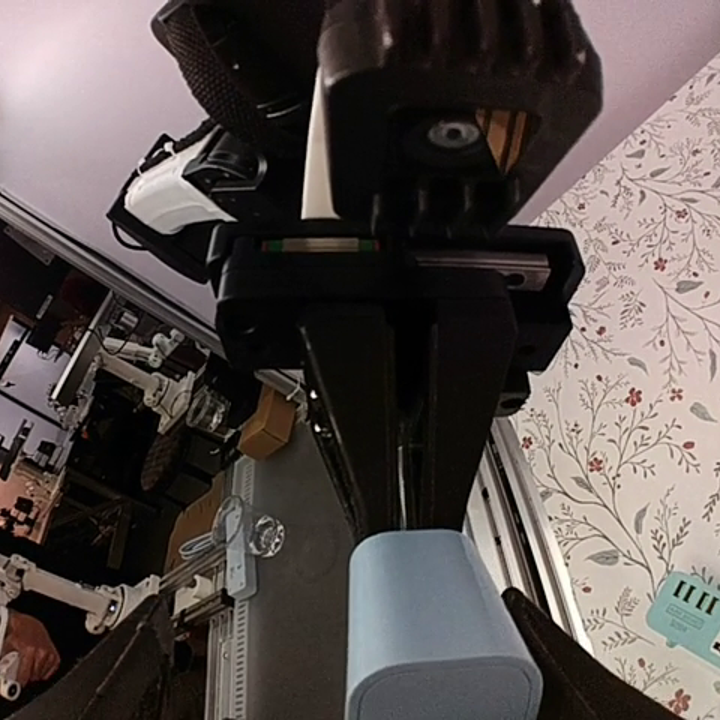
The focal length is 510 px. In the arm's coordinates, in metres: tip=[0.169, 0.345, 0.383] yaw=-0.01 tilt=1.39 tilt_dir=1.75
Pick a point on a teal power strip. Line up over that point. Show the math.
Teal power strip: at (699, 618)
Spot straight below the gripper: (702, 682)
Gap right in the picture ≈ 0.019 m
Gap up in the picture ≈ 0.044 m
Picture right, in the arm's axes = (cos(yaw), sin(yaw)) = (cos(-0.01), sin(-0.01)) = (1.000, -0.010)
Picture up, in the arm's axes = (-sin(yaw), cos(yaw)) = (0.010, 1.000)
Move = gap right * picture right + gap up * picture up = 0.019 * (1.000, -0.010) + 0.044 * (0.010, 1.000) = (0.019, 0.044) m
Target = tip + move = (0.169, 0.345) + (0.019, 0.044) = (0.188, 0.389) m
Length of the move = sqrt(0.019^2 + 0.044^2) = 0.048 m
Lined up already (within 0.02 m)? 0.048 >= 0.02, so no
